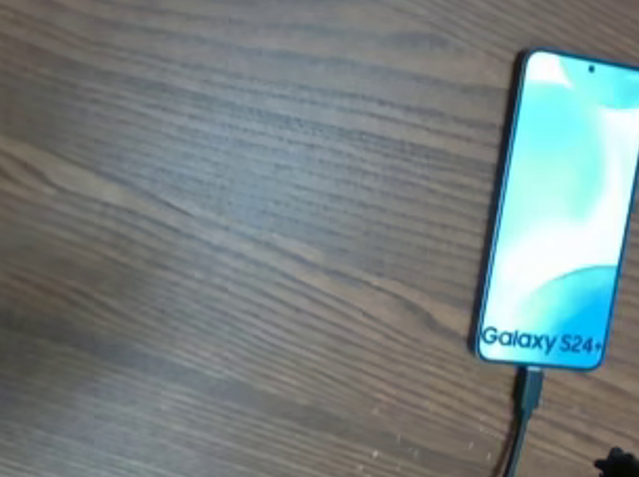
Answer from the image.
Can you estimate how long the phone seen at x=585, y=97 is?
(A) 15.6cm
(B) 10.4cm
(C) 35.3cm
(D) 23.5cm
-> (A)
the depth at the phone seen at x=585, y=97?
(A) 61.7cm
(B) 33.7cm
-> (B)
